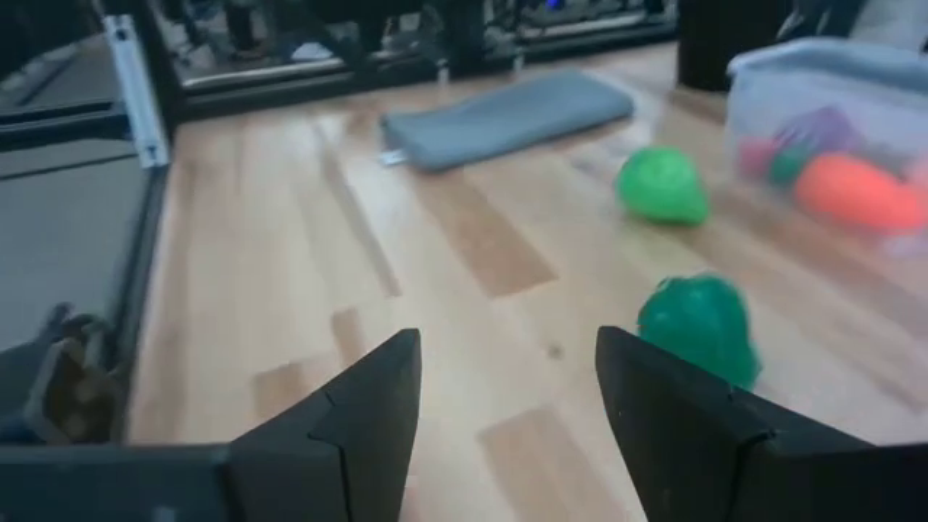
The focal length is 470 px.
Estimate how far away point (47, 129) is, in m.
0.471
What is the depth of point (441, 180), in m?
0.387
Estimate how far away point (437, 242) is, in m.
0.317
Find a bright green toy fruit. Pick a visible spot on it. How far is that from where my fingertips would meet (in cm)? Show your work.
Where the fingertips would meet: at (511, 344), depth ~ 10.9 cm
Bright green toy fruit: at (659, 183), depth ~ 30.4 cm
Ahead = object depth - fingertip depth = 30.4 - 10.9 = 19.5 cm
Right of the fingertips ~ 11.4 cm
Down from the fingertips ~ -7.0 cm
Straight-line distance = sqrt(ahead**2 + right**2 + down**2) = sqrt(19.5**2 + 11.4**2 + (-7.0)**2) = 23.6 cm
